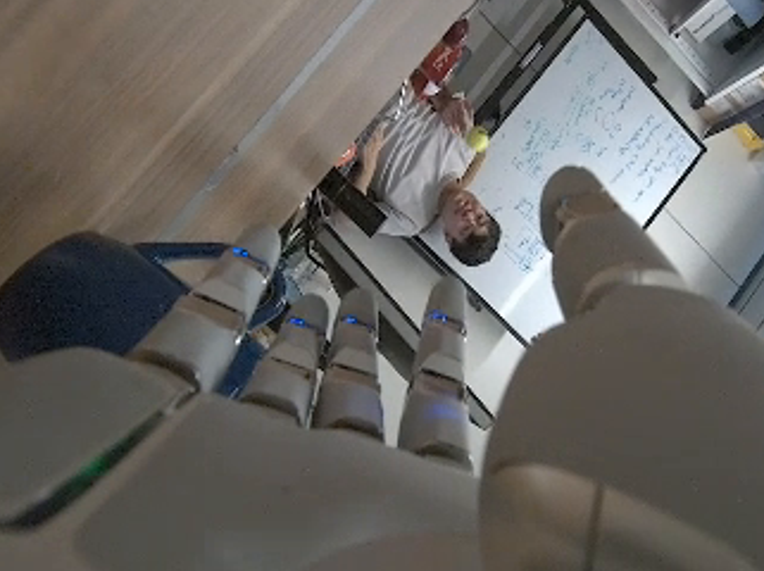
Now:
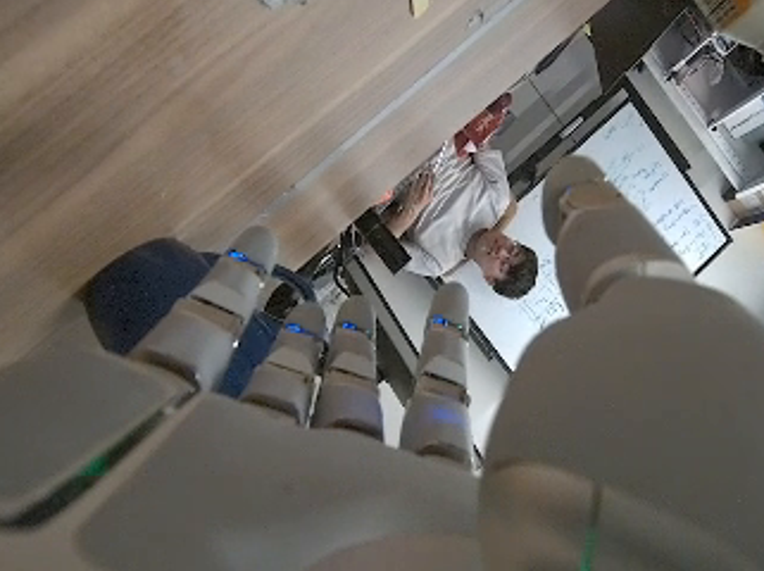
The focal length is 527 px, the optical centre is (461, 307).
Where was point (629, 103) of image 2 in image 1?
[587, 20]
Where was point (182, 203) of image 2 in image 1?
[91, 183]
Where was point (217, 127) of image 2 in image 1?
[111, 69]
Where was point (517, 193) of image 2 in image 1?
[485, 133]
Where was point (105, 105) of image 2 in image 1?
out of view
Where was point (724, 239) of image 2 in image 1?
[699, 149]
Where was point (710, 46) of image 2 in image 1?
out of view
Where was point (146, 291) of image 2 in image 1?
[65, 302]
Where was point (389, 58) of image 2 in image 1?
out of view
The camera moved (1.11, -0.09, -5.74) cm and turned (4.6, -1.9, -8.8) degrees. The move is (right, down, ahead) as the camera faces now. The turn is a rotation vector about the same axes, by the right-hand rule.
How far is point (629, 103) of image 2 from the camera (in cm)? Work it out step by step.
Match in image 1: (587, 20)
Lens distortion: small, but non-square pixels can throw off triangulation
Estimated depth ~ 248.8 cm
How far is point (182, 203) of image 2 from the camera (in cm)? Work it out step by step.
Match in image 1: (91, 183)
Lens distortion: small, but non-square pixels can throw off triangulation
Estimated depth ~ 30.3 cm
